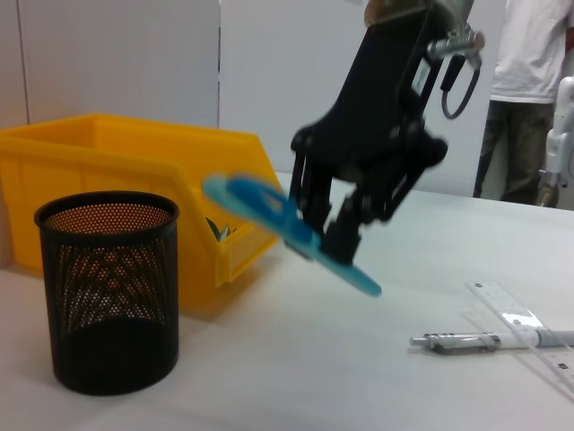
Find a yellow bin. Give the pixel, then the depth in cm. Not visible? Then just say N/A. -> (134, 169), 39.8 centimetres
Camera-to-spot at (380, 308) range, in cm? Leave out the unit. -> 45.1
